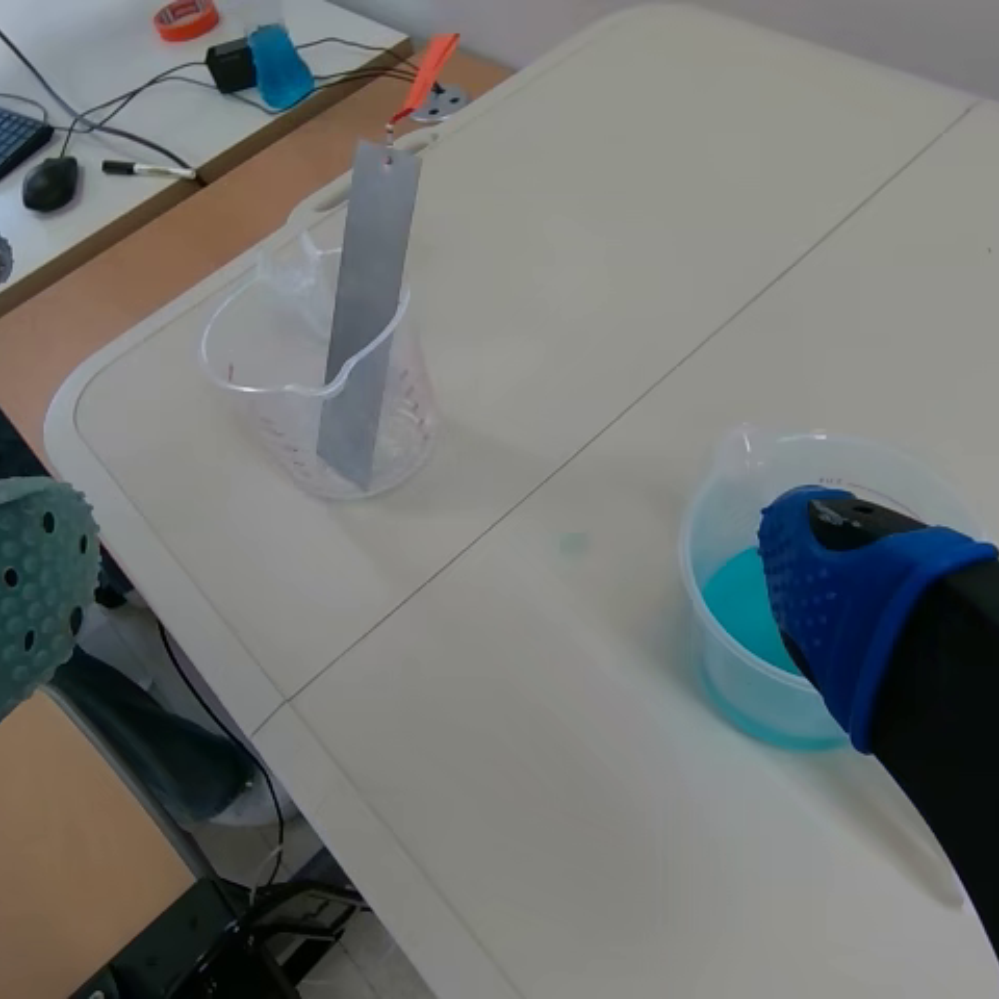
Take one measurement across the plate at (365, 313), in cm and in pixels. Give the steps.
Physical span: about 14.1 cm
Edges: (344, 476), (388, 146)
Span in the image = sqrt((388 - 344)^2 + (476 - 146)^2) = 333 px
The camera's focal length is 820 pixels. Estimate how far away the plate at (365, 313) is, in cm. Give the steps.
Distance from the camera = focal length * physical span / span in the image = 820 * 14.1 / 333 = 34.7 cm
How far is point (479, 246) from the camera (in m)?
0.490
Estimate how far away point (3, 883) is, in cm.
53.8
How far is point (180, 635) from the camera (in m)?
0.372
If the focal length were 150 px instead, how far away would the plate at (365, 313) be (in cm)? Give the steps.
Distance from the camera = focal length * physical span / span in the image = 150 * 14.1 / 333 = 6.4 cm
